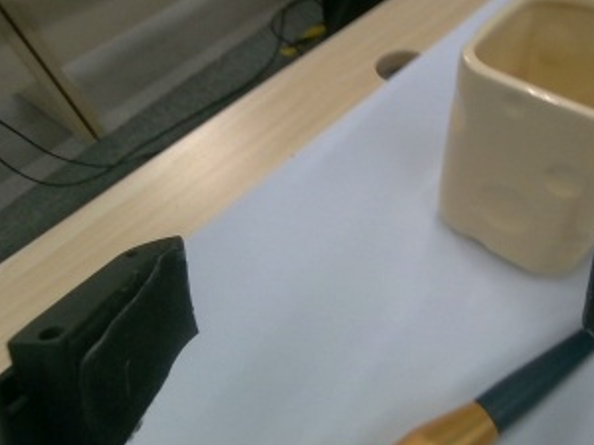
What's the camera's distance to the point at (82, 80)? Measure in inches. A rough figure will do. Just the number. 61
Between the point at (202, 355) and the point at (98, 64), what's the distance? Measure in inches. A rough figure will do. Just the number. 65
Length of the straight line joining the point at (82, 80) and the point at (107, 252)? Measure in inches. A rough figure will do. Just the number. 59
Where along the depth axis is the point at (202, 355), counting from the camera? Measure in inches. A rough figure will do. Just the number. 9
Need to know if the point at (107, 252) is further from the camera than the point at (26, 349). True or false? True.
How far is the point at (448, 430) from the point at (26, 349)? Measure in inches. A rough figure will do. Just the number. 6
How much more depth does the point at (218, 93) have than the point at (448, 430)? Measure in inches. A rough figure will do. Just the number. 51
